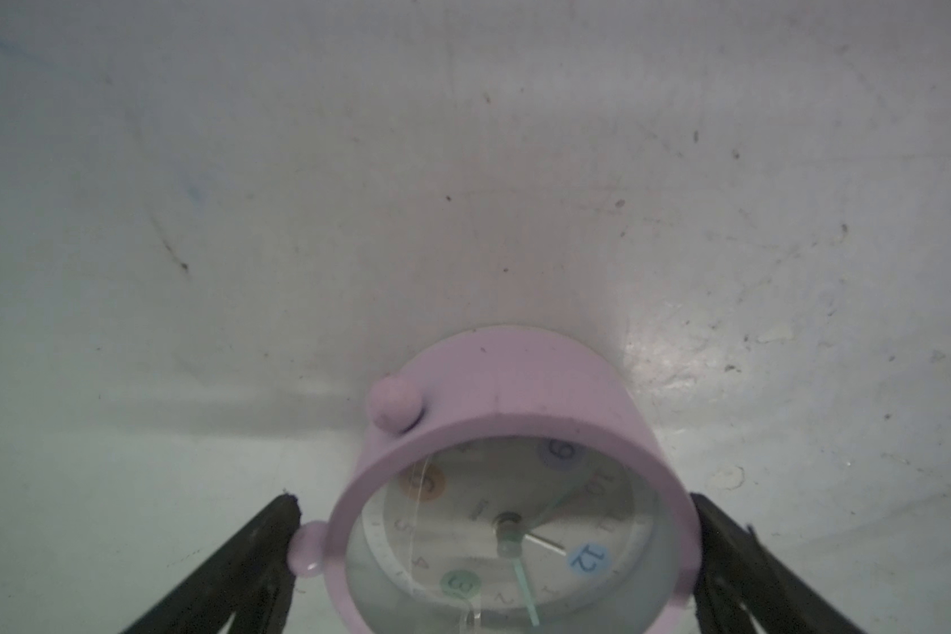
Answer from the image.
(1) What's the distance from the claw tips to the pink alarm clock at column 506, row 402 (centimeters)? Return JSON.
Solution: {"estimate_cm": 4.0}
